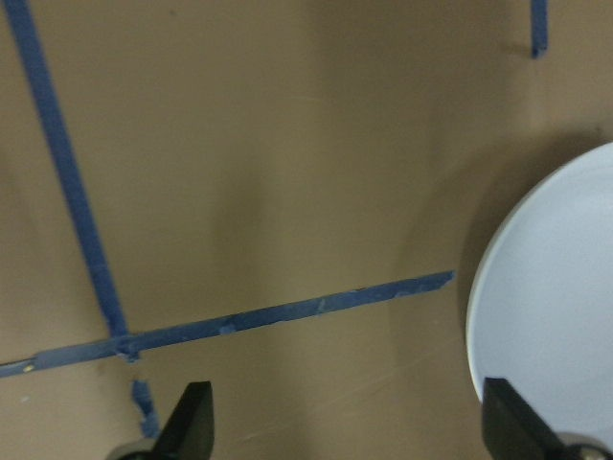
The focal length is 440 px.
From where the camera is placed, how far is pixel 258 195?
0.248 meters

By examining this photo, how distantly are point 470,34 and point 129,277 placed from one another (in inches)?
9.15

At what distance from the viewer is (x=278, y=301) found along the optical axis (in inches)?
10.37

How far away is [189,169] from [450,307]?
0.594ft

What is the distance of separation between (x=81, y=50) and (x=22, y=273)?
121 millimetres

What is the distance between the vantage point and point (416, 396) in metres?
0.295

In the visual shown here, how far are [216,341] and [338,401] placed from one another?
0.292ft

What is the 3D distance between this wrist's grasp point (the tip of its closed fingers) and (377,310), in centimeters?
12.0

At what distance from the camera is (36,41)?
0.213 meters

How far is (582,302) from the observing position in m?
0.296

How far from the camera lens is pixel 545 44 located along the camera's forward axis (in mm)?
255

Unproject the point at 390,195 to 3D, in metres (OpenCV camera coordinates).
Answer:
(0.048, -0.022, 0.260)

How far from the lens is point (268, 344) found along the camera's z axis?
269mm

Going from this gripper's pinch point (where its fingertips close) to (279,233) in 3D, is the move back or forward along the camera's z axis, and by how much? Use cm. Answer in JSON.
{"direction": "forward", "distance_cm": 9.4}

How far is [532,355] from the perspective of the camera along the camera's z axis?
11.67 inches

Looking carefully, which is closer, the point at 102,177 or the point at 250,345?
the point at 102,177

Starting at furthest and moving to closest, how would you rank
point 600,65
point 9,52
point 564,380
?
point 564,380 > point 600,65 > point 9,52

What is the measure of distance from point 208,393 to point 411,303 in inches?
6.64

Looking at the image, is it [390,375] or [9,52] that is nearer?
[9,52]

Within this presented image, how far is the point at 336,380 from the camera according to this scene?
28.3 centimetres

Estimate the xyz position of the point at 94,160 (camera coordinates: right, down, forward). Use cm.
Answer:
(-11.1, -3.7, 23.0)

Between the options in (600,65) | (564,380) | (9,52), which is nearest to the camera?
(9,52)

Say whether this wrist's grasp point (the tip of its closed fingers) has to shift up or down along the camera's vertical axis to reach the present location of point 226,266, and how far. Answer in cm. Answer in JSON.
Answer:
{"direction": "up", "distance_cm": 3.7}

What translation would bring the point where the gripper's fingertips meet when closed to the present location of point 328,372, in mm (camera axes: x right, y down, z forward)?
(0, 31, 120)

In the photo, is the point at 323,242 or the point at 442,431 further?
the point at 442,431

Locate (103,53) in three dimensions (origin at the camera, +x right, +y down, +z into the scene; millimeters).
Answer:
(-101, -88, 219)

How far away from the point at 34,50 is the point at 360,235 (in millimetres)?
192
